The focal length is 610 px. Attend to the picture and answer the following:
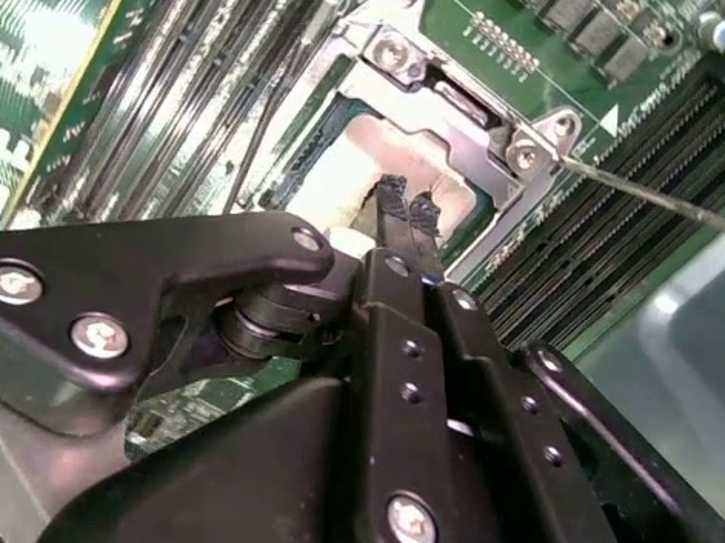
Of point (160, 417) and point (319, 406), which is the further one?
point (160, 417)

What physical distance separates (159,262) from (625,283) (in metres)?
0.154

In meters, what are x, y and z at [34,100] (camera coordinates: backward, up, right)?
(-0.161, 0.046, -0.089)

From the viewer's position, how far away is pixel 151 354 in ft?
0.239

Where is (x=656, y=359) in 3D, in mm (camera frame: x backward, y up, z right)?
(-186, -26, 89)

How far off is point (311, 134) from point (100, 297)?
99mm

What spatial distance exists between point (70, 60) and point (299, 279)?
10.0 cm

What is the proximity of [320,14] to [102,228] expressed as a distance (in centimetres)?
9.1

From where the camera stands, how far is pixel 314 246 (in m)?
0.114

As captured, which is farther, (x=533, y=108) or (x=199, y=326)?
(x=533, y=108)

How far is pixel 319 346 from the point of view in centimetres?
11.4

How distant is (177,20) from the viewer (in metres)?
0.150

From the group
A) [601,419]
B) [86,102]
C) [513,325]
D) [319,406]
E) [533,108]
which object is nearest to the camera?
[319,406]

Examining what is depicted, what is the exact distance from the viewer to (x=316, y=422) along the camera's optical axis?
0.080 metres

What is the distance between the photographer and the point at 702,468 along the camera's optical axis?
0.511 feet

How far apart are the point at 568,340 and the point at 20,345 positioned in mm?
175

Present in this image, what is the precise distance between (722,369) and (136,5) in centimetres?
17.4

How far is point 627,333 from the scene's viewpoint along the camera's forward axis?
20.0 centimetres

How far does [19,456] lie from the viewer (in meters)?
0.065

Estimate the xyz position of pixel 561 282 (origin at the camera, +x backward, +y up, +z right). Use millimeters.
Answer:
(-193, -3, 62)

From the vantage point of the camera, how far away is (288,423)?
77mm

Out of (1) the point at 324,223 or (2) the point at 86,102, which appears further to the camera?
(1) the point at 324,223

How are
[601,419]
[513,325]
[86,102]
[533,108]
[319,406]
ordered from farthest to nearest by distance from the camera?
1. [513,325]
2. [533,108]
3. [86,102]
4. [601,419]
5. [319,406]
